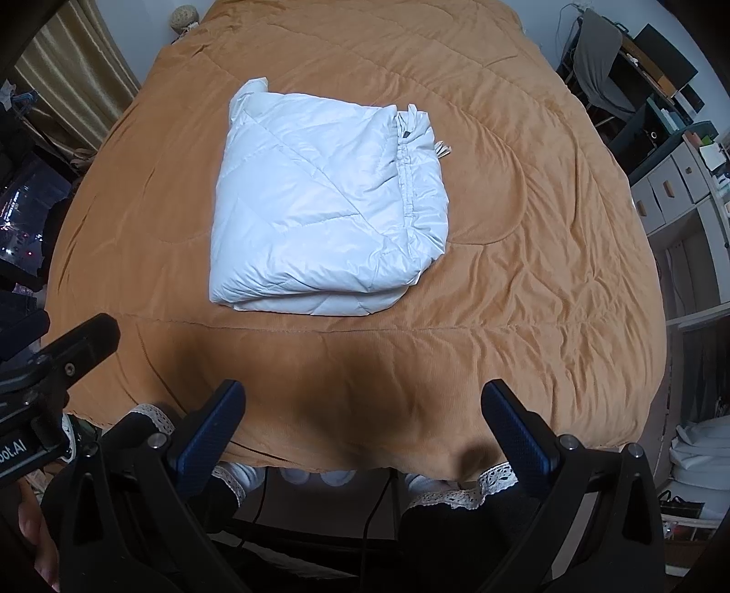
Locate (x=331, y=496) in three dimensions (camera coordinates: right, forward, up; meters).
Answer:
(-0.090, 0.720, -0.618)

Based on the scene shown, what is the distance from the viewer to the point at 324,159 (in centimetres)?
29.5

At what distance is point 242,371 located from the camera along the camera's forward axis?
33.0 cm

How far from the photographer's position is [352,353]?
34.3 cm

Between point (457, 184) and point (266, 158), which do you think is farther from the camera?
point (457, 184)

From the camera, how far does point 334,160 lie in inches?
11.54

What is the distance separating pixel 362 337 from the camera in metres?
0.351

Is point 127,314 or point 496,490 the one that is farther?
point 127,314

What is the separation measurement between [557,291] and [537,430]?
393mm

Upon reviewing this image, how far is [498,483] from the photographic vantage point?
0.823 ft

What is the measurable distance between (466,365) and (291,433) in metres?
0.234

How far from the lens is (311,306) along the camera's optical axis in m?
0.343

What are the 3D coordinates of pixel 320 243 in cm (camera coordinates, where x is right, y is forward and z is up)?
(-4.1, 28.0, 5.9)

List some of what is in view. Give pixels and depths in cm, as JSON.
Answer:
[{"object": "whole bed", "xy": [547, 273], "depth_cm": 37.3}]

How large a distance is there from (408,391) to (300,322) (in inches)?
6.43

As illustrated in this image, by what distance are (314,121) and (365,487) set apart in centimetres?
91.8

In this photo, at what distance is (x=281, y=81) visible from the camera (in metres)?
0.491
